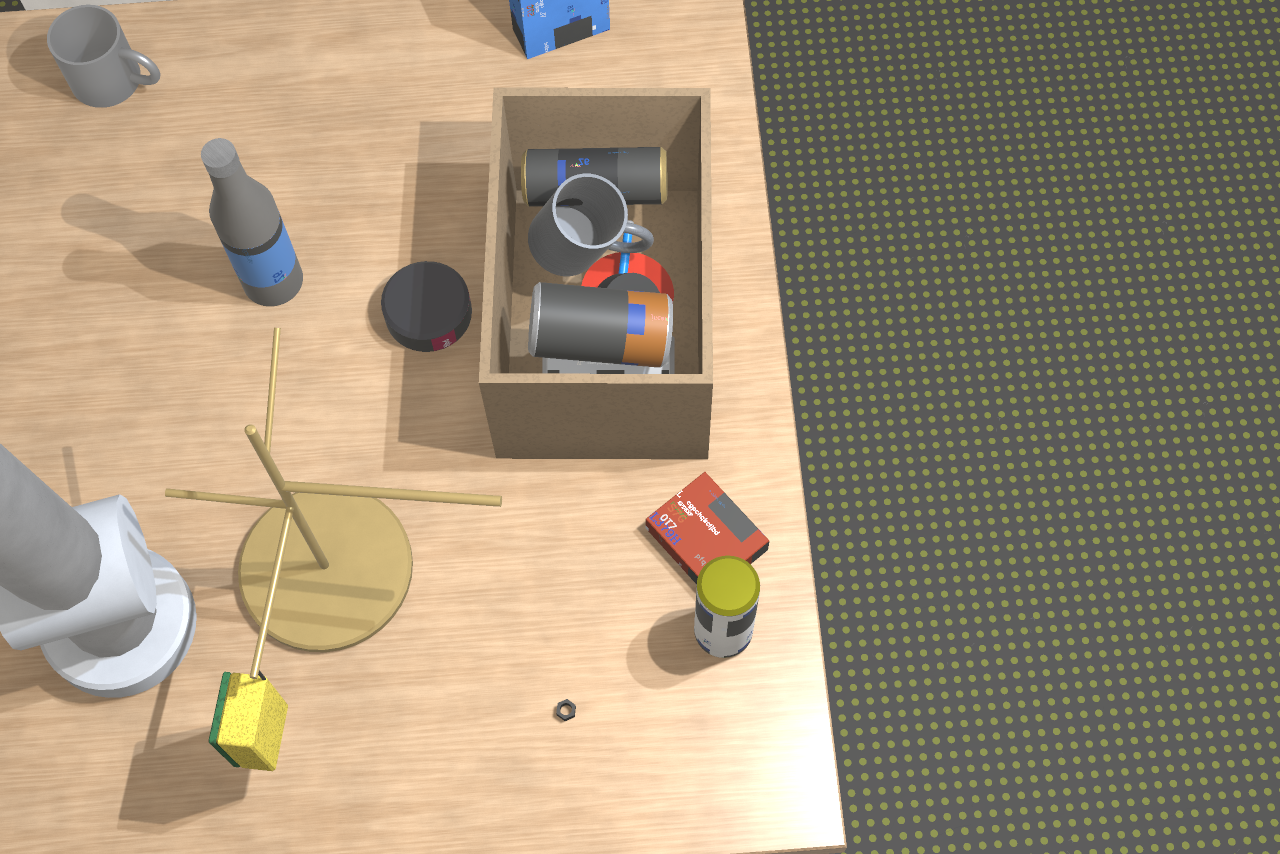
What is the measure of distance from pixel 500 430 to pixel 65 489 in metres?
0.42

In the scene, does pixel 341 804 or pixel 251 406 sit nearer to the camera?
pixel 341 804

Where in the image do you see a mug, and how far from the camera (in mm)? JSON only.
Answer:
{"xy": [89, 44], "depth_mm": 1809}

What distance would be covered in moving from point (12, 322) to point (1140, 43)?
68.40 inches

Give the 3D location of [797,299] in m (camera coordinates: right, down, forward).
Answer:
(0.225, -0.182, 2.475)

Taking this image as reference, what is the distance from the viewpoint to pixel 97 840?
149.9 centimetres

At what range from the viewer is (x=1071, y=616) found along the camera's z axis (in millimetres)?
2283

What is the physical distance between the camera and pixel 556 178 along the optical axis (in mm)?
1597

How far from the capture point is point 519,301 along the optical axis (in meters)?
1.70

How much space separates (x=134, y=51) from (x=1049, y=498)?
4.305 ft

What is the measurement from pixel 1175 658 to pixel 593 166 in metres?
1.13

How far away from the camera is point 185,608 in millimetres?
1546

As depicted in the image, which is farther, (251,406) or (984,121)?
(984,121)

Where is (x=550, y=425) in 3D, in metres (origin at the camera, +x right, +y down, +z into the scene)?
(-0.081, -0.001, 1.563)

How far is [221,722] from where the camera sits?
1392 millimetres

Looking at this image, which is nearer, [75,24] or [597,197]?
[597,197]

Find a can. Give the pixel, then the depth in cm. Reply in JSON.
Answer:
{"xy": [600, 325], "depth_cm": 150.5}

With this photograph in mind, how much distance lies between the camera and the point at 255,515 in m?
1.62

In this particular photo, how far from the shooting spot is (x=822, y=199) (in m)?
2.54
